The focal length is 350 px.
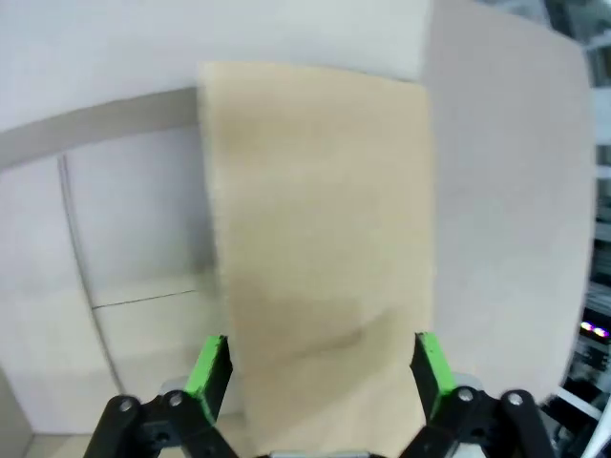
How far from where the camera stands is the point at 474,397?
92 millimetres

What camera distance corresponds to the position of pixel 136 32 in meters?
0.11

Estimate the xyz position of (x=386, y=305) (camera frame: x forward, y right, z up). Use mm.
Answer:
(163, 39, -33)

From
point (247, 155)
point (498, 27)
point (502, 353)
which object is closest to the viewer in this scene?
point (247, 155)

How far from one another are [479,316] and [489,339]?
0.04 m

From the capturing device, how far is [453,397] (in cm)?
9.3

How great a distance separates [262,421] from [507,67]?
1.300 ft

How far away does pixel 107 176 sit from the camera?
21.8 centimetres

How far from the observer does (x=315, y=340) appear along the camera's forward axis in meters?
0.14

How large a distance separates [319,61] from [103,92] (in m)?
0.10

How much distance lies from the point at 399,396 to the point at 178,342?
0.566ft

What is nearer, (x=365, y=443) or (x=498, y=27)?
(x=365, y=443)

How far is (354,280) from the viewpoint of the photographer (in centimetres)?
14.7

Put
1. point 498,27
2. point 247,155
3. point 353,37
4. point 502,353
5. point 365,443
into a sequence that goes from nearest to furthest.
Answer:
point 247,155, point 353,37, point 365,443, point 498,27, point 502,353

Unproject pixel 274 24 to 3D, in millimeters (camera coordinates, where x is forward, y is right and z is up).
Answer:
(121, -13, 87)

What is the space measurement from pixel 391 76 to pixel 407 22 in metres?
0.03

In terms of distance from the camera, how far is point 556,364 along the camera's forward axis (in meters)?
0.43

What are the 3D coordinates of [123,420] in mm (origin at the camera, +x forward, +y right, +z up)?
(80, -53, -53)

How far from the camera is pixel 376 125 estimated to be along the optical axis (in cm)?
14.3

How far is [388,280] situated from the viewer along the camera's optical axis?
161 mm

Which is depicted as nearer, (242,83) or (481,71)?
(242,83)

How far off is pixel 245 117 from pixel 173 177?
146 millimetres

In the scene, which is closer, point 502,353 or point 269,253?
point 269,253
